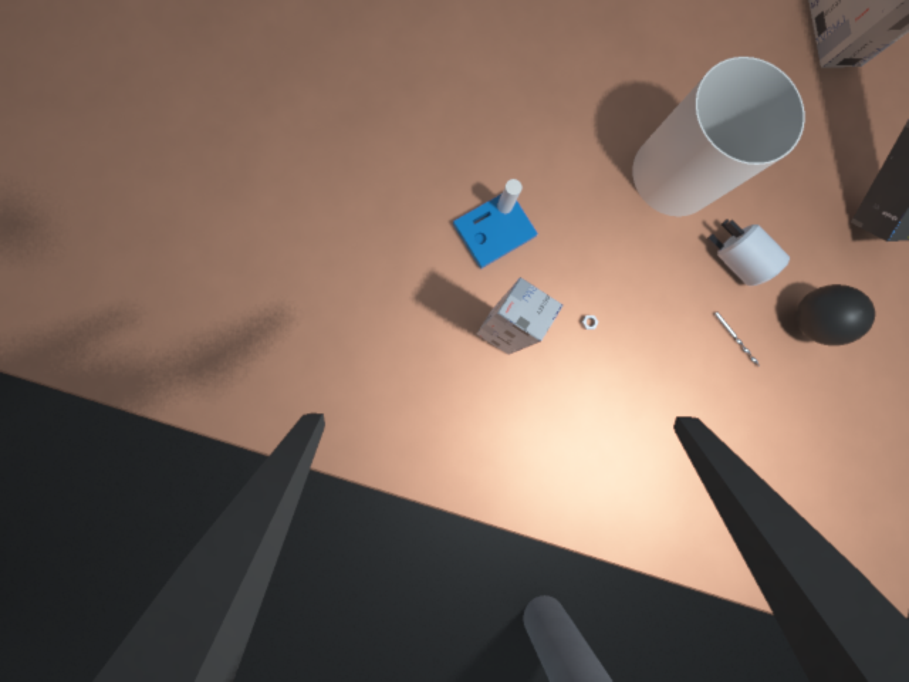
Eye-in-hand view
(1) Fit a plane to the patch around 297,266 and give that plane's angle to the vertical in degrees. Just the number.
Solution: 90
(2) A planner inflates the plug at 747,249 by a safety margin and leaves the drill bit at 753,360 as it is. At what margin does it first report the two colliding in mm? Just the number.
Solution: 37
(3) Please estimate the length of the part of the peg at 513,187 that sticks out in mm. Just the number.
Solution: 41
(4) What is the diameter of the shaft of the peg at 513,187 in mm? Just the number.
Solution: 14
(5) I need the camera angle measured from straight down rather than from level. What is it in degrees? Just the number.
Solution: 8
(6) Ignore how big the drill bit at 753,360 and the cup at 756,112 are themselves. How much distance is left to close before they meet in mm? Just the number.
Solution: 99
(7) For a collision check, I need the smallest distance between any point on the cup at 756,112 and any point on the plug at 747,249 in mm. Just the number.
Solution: 22
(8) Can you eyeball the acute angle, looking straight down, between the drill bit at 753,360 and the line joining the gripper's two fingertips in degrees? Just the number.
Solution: 51
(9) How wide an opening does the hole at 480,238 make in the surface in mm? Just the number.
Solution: 11
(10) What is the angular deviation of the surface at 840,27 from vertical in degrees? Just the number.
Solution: 0
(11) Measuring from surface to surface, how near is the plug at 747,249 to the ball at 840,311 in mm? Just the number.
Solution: 37
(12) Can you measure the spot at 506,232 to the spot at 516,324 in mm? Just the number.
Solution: 149
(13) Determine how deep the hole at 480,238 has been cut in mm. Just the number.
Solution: 6
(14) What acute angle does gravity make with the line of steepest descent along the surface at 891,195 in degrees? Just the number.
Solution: 0
